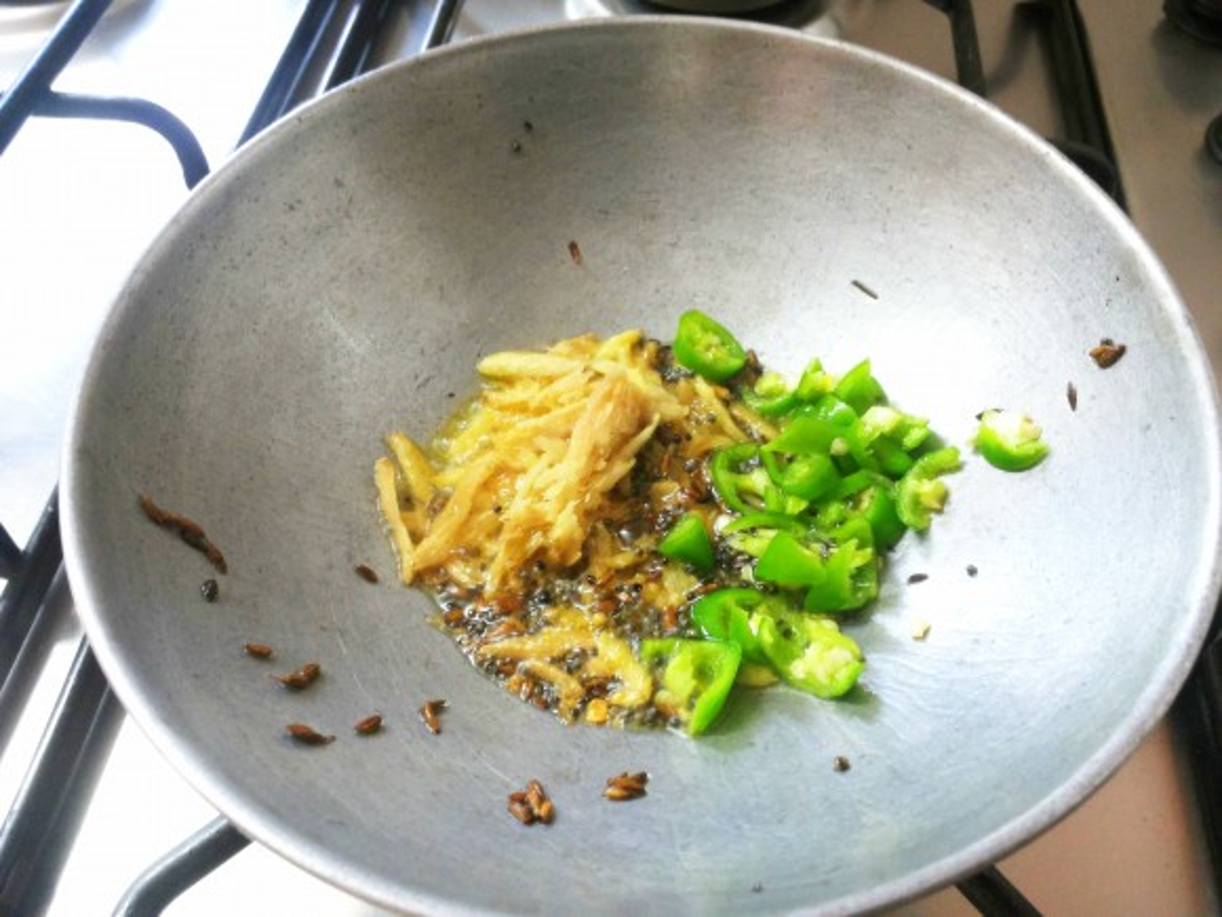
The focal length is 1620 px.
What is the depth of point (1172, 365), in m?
0.28
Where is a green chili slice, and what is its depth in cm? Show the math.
Position in the image: (692, 677)
Opposite edges: (662, 639), (719, 713)
Apparent size = √((719 - 662)² + (713 - 639)²) = 93 px
True size ≈ 1.6 cm
Distance from the camera = focal length · true size / apparent size = 1620 · 1.6 / 93 = 27.9 cm
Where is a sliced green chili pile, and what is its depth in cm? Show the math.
Position in the image: (793, 528)
Opposite edges: (704, 730), (860, 363)
Apparent size = √((860 - 704)² + (730 - 363)²) = 399 px
True size ≈ 7.5 cm
Distance from the camera = focal length · true size / apparent size = 1620 · 7.5 / 399 = 30.5 cm
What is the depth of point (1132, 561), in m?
0.27
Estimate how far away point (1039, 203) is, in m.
0.30
